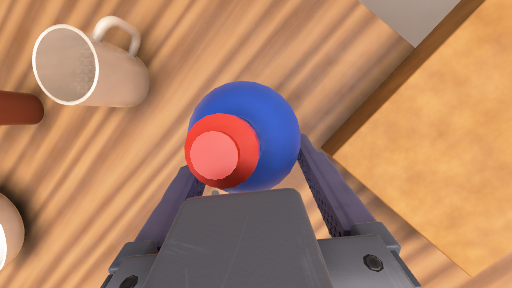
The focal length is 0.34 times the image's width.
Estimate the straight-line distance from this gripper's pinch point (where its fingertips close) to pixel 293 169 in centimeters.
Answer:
14.0

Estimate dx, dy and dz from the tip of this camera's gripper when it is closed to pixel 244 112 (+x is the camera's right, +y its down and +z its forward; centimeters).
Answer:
(-0.3, -1.8, -7.4)

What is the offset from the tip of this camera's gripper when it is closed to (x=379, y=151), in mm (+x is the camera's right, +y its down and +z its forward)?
(134, 5, 34)

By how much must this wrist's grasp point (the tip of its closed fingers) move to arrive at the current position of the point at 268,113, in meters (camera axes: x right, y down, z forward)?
(0.009, -0.018, -0.071)

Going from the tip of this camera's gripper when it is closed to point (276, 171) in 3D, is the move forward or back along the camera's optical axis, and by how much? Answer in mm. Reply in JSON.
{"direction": "back", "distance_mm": 63}

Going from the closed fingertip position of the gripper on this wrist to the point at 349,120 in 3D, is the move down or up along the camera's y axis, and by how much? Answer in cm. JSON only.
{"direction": "up", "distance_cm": 3.4}

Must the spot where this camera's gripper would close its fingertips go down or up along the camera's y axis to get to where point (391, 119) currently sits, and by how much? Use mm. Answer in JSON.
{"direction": "up", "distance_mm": 28}

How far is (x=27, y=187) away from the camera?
369 millimetres

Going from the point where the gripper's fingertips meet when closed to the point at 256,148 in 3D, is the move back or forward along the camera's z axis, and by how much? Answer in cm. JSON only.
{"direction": "back", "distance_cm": 10.1}

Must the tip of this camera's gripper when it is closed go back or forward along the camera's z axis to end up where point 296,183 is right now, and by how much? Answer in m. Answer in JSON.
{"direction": "forward", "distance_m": 0.123}

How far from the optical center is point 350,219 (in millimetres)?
77

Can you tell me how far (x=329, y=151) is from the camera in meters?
0.230

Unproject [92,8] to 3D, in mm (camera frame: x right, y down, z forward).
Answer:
(-259, -215, 302)

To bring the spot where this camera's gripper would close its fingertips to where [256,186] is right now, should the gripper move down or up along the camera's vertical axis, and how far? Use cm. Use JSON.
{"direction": "down", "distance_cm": 2.2}

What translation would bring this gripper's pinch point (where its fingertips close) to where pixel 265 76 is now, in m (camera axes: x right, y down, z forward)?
(0.017, -0.101, 0.109)

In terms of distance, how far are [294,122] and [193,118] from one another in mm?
59

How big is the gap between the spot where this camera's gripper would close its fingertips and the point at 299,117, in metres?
0.135

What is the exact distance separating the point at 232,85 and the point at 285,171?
5.9 centimetres

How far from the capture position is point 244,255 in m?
0.034

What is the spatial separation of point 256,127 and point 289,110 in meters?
0.031
